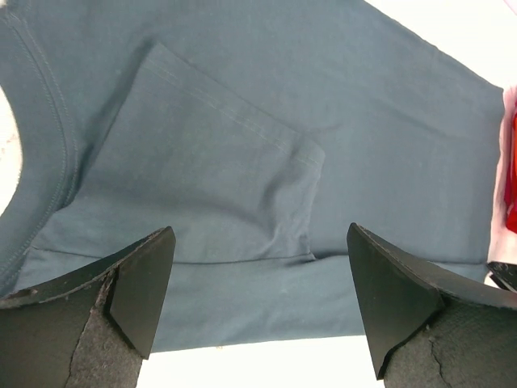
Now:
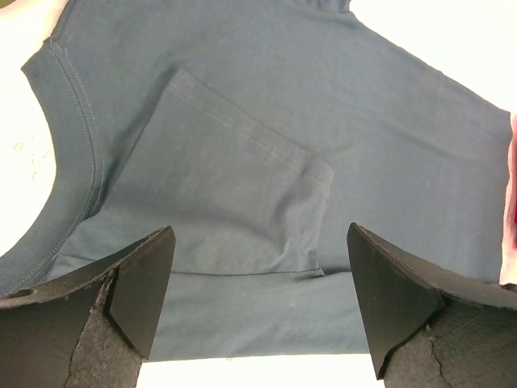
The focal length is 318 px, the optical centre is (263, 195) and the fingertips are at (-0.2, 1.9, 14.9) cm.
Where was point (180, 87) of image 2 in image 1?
[158, 63]
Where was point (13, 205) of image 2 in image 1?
out of view
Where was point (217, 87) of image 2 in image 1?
[199, 63]
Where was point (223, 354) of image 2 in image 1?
[213, 343]
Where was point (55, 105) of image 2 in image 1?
[17, 84]
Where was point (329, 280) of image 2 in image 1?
[321, 265]
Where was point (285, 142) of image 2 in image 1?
[273, 122]
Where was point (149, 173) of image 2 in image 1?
[128, 158]
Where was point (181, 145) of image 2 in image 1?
[161, 127]
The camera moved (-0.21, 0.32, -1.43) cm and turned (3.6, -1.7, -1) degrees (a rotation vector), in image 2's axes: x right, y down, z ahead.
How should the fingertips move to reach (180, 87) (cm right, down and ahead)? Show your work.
Match in image 1: (158, 63)
Lens distortion: small
With the camera's turn undone = (158, 63) rotated by (-3.6, 1.7, 1) degrees = (173, 85)
Parallax in x = 173 − 180 = -7 px, too small to triangulate
Depth ≈ 27.1 cm
Right of the camera = (x − centre x) × depth / focal length = (180 − 263) × 27.1 / 318 = -7.1 cm
Down from the camera = (y − centre y) × depth / focal length = (87 − 195) × 27.1 / 318 = -9.2 cm
Offset = (right, down, depth) − fingertips = (-7.1, -9.2, 27.1) − (-0.2, 1.9, 14.9) = (-6.9, -11.1, 12.2) cm
Between the fingers? no
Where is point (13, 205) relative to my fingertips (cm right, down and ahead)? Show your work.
Match in image 1: out of view, so can't triangulate
Depth ≈ 21.5 cm
Right of the camera ≈ -17.2 cm
Down from the camera ≈ 0.7 cm
Offset = (right, down, depth) − fingertips = (-17.2, 0.7, 21.5) − (-0.2, 1.9, 14.9) = (-17.0, -1.2, 6.6) cm
Between the fingers? no
